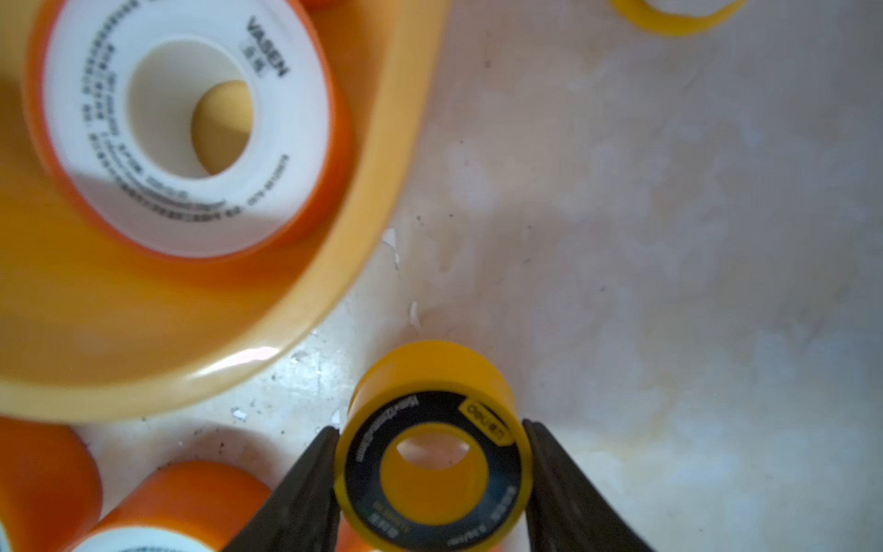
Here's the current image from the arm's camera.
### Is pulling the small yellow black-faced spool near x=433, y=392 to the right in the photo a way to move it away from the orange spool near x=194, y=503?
yes

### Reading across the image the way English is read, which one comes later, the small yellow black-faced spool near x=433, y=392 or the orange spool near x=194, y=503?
the small yellow black-faced spool

